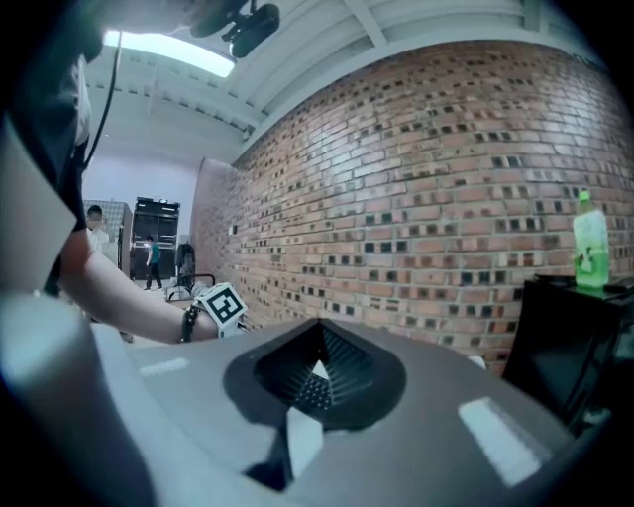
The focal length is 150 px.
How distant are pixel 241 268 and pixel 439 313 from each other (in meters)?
1.574

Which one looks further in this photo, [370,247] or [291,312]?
[291,312]

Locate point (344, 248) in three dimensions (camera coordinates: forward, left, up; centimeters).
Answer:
(71.1, -12.1, -0.6)

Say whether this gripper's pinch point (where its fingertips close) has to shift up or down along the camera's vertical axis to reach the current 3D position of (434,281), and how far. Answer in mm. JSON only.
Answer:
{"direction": "down", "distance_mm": 76}

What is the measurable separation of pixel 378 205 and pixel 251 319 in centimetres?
141.3

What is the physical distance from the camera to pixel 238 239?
149.1 cm

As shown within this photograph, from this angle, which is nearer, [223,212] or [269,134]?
[269,134]

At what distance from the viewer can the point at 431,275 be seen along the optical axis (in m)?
0.474

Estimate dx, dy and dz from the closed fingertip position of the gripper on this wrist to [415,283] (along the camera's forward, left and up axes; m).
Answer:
(0.401, -0.378, -0.089)

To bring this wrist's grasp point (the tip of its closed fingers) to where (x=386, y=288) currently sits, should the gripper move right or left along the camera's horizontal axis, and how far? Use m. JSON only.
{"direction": "right", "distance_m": 0.287}

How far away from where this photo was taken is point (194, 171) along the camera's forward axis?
11.331ft

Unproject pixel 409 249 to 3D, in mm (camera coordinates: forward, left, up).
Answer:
(530, -352, -9)

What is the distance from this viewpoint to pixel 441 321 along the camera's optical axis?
0.431m

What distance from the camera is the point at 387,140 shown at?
0.585 metres

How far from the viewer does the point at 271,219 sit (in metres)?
1.104

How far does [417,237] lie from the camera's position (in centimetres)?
51.3

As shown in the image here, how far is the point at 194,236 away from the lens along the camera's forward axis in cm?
359.9

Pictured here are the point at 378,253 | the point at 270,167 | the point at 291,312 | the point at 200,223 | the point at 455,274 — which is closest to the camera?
the point at 455,274

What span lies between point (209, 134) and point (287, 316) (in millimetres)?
2481

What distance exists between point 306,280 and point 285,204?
1.782ft

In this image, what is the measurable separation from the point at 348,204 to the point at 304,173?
413mm

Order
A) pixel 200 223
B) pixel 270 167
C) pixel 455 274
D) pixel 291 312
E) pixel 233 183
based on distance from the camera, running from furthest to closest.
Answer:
1. pixel 200 223
2. pixel 233 183
3. pixel 270 167
4. pixel 291 312
5. pixel 455 274

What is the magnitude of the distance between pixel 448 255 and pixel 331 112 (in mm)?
1080

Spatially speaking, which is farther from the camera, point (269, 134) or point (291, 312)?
point (269, 134)

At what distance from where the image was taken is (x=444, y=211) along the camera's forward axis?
0.452 m

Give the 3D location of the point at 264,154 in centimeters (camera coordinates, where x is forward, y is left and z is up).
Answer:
(128.3, 53.3, 90.3)

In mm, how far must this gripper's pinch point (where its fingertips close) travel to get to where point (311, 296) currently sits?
750
